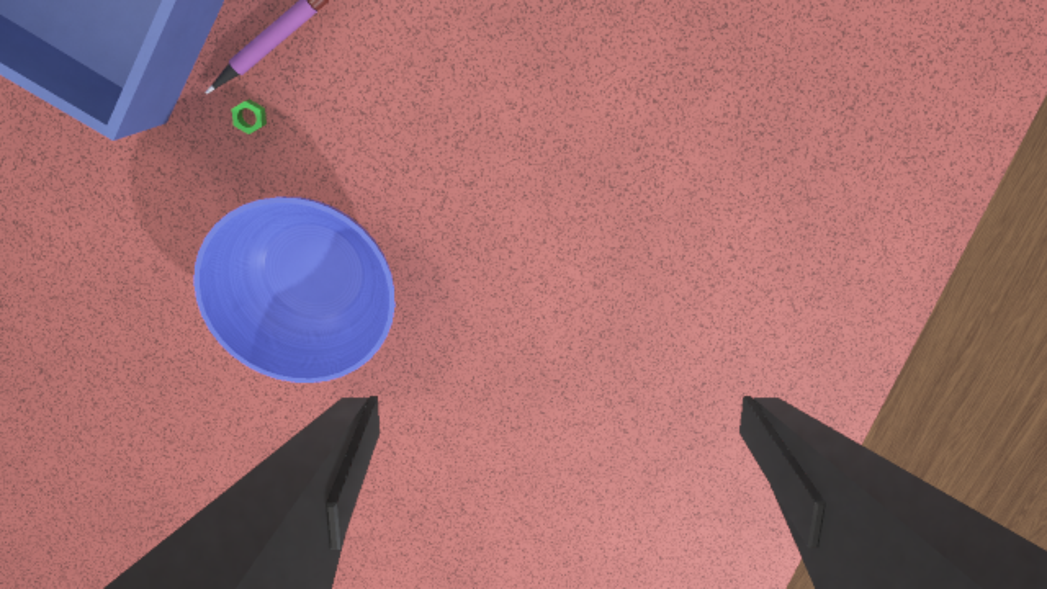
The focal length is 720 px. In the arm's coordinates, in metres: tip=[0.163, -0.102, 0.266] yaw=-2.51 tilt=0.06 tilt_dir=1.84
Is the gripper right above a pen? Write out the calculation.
Pen: pixel (269, 40)
Going straight down, the gripper lands at: (538, 138)
Offset right in the picture ~ -0.147 m
Offset up in the picture ~ 0.053 m
Picture right, in the arm's axes = (cos(yaw), sin(yaw)) = (cos(-2.51), sin(-2.51)) = (-0.807, -0.590)
Picture up, in the arm's axes = (-sin(yaw), cos(yaw)) = (0.590, -0.807)
Move = offset right * picture right + offset up * picture up = -0.147 * (-0.807, -0.590) + 0.053 * (0.590, -0.807) = (0.150, 0.044) m
Goal = tip + move = (0.163, -0.102) + (0.150, 0.044) = (0.313, -0.058) m
Distance to move = sqrt(0.150**2 + 0.044**2) = 0.156 m
Lined up (within 0.02 m)? 0.156 >= 0.02, so no
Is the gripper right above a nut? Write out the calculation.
Nut: pixel (242, 123)
Going straight down, the gripper lands at: (538, 138)
Offset right in the picture ~ -0.169 m
Offset up in the picture ~ 0.007 m
Picture right, in the arm's axes = (cos(yaw), sin(yaw)) = (cos(-2.51), sin(-2.51)) = (-0.807, -0.590)
Picture up, in the arm's axes = (-sin(yaw), cos(yaw)) = (0.590, -0.807)
Move = offset right * picture right + offset up * picture up = -0.169 * (-0.807, -0.590) + 0.007 * (0.590, -0.807) = (0.141, 0.094) m
Goal = tip + move = (0.163, -0.102) + (0.141, 0.094) = (0.304, -0.008) m
Distance to move = sqrt(0.141**2 + 0.094**2) = 0.169 m
Lined up (within 0.02 m)? 0.169 >= 0.02, so no
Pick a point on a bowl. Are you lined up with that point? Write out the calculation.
Bowl: pixel (295, 288)
Going straight down, the gripper lands at: (538, 138)
Offset right in the picture ~ -0.151 m
Offset up in the picture ~ -0.094 m
Picture right, in the arm's axes = (cos(yaw), sin(yaw)) = (cos(-2.51), sin(-2.51)) = (-0.807, -0.590)
Picture up, in the arm's axes = (-sin(yaw), cos(yaw)) = (0.590, -0.807)
Move = offset right * picture right + offset up * picture up = -0.151 * (-0.807, -0.590) + (-0.094) * (0.590, -0.807) = (0.066, 0.165) m
Goal = tip + move = (0.163, -0.102) + (0.066, 0.165) = (0.229, 0.063) m
Distance to move = sqrt(0.066**2 + 0.165**2) = 0.178 m
Lined up (within 0.02 m)? 0.178 >= 0.02, so no
